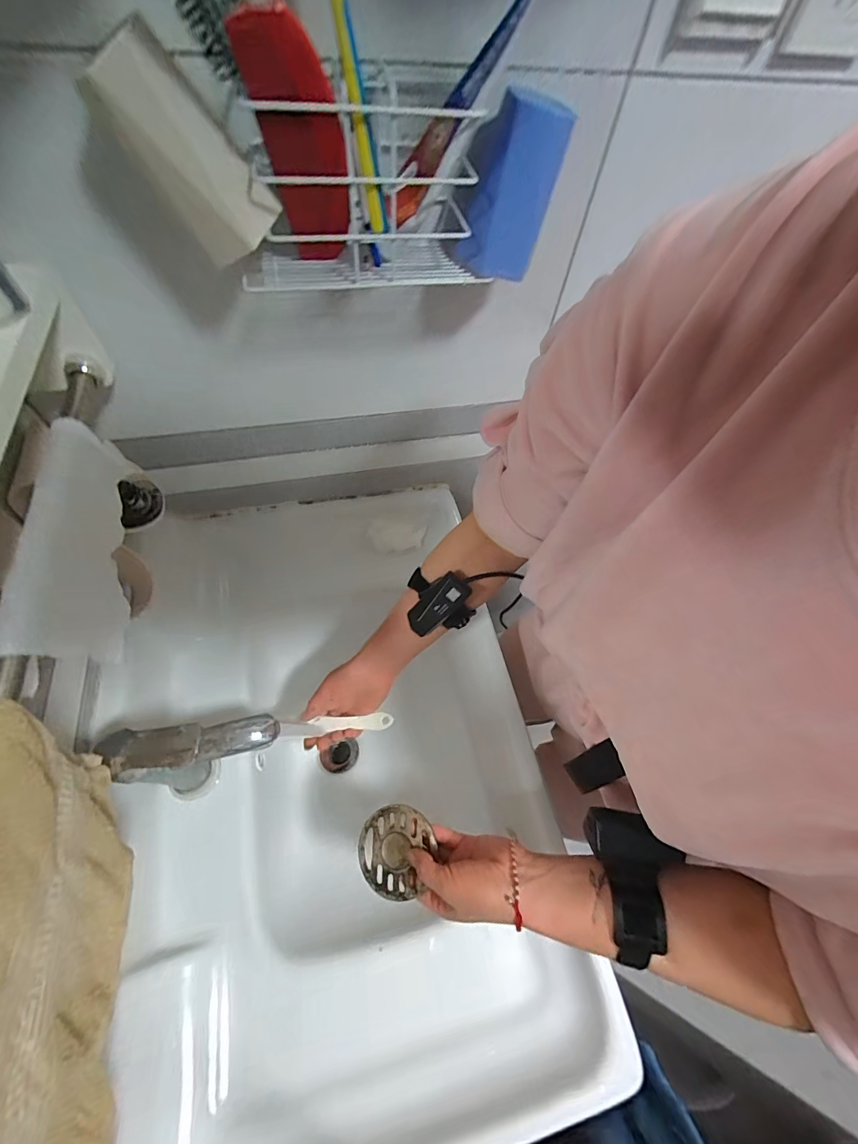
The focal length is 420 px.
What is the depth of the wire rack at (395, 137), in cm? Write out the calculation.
Opposite edges: (241, 279), (490, 279)
True size ≈ 19.1 cm
Apparent size = 490 - 241 = 249 px
Depth = focal length * true size / apparent size = 420 * 19.1 / 249 = 32.2 cm
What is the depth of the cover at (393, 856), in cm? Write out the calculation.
Opposite edges: (398, 803), (398, 902)
True size ≈ 9.7 cm
Apparent size = 902 - 803 = 99 px
Depth = focal length * true size / apparent size = 420 * 9.7 / 99 = 41.2 cm
